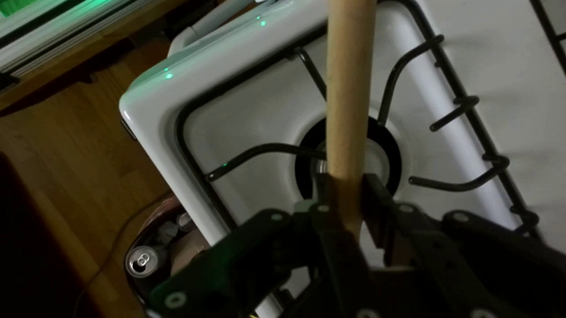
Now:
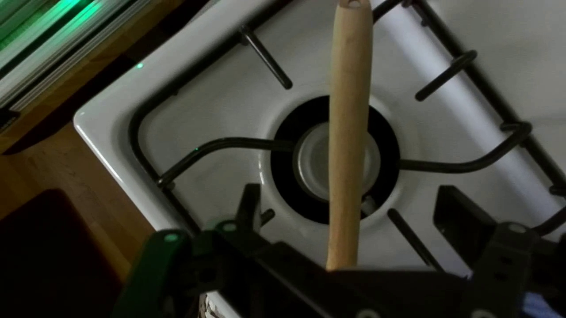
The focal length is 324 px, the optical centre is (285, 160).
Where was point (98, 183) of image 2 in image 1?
[48, 150]
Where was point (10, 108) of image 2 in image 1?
[12, 74]
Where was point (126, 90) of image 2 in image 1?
[177, 86]
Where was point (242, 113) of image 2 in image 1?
[277, 119]
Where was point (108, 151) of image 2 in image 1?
[155, 141]
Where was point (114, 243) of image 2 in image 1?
[62, 215]
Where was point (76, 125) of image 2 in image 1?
[123, 111]
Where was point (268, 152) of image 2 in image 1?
[294, 156]
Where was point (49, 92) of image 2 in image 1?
[54, 62]
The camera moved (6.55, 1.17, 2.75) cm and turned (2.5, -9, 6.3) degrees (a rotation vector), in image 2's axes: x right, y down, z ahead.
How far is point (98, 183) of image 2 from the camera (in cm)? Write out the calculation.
Same point in image 1: (48, 150)
Lens distortion: small
Without the rotation = (48, 150) rotated by (-2.5, 9, -6.3) degrees = (119, 185)
Disparity in x = 119 − 98 = 21 px
Pixels from centre = 119 − 285 = -166 px
Depth = (focal length × move right − pixels from centre × move ahead) ÷ disparity = (324 × 6.55 − (-166) × 2.75) ÷ 21 = (2122.2 − (-456.5)) ÷ 21 = 2578.7 ÷ 21 = 122.8 cm
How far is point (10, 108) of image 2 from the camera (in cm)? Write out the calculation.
Same point in image 1: (12, 74)
Lens distortion: small
Without the rotation = (12, 74) rotated by (-2.5, 9, -6.3) degrees = (85, 122)
Disparity in x = 85 − 10 = 75 px
Pixels from centre = 85 − 285 = -200 px
Depth = (focal length × move right − pixels from centre × move ahead) ÷ disparity = (324 × 6.55 − (-200) × 2.75) ÷ 75 = (2122.2 − (-550)) ÷ 75 = 2672.2 ÷ 75 = 35.6 cm
